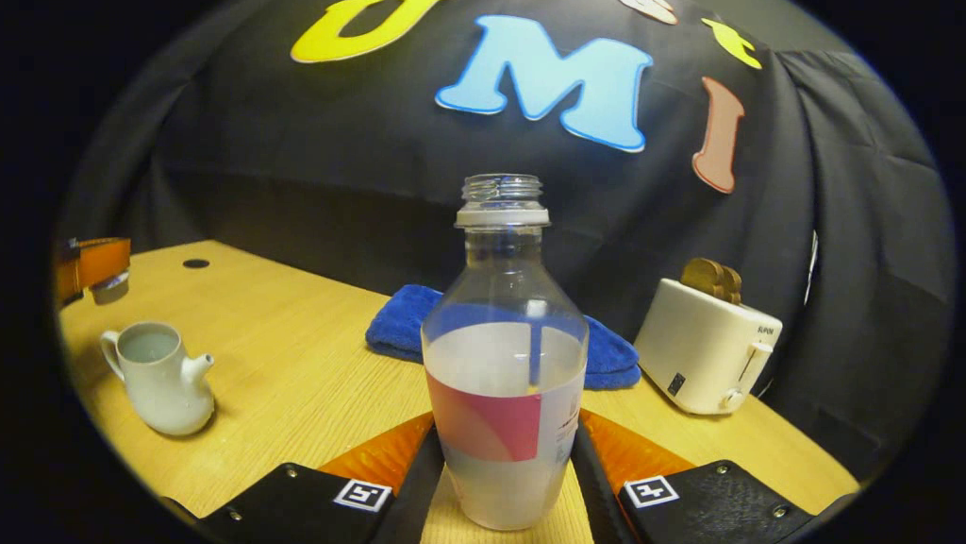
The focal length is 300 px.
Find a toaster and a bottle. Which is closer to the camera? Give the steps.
Toaster: at (709, 346), depth ≈ 28.6 cm
Bottle: at (505, 360), depth ≈ 8.3 cm
Compare the depths: 8.3 < 28.6
Closer to the camera: bottle
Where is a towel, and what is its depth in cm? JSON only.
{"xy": [403, 322], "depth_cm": 32.8}
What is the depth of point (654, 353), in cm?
40.1
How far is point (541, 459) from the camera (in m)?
0.089
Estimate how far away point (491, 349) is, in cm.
8.4
